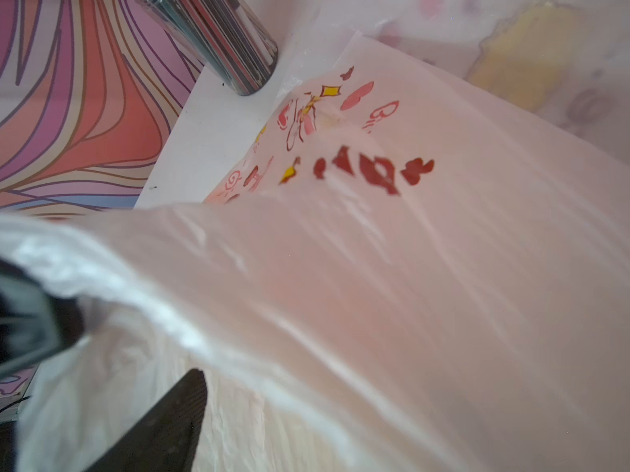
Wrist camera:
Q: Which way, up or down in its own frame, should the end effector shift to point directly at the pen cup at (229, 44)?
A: up
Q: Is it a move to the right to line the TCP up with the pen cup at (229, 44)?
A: no
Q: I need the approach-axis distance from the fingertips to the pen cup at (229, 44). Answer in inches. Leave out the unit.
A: 12.2
